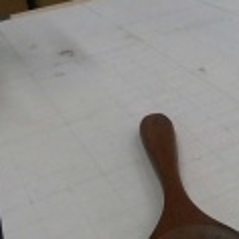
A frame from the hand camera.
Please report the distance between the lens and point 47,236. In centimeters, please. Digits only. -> 24.5
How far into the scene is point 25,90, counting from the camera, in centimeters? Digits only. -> 41.9
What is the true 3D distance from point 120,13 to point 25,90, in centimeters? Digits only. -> 22.0
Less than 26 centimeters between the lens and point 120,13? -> No.
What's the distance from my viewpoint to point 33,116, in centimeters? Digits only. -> 37.1
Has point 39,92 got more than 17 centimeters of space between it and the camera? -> Yes.
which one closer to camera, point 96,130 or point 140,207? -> point 140,207
